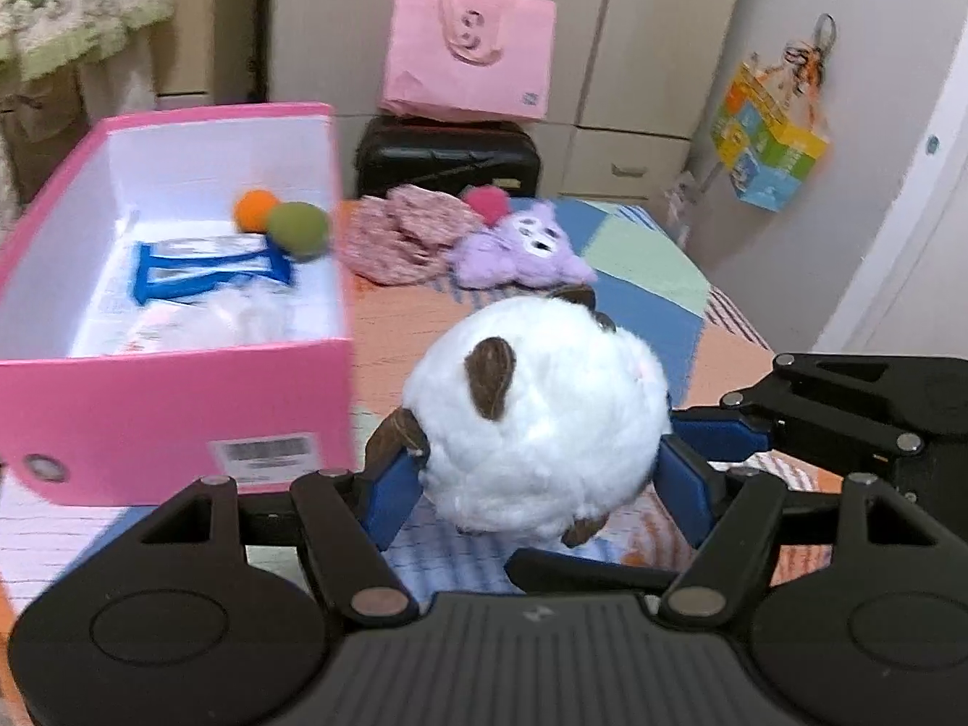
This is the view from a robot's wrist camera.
If the arm reached for the image centre instead of the box near <166, 409>, which way would it be off from the box near <166, 409>, left or right?

right

Suppose the image is cut in two down the middle and only the right piece is saved. Is the part of the box near <166, 409> in the saved piece?

no

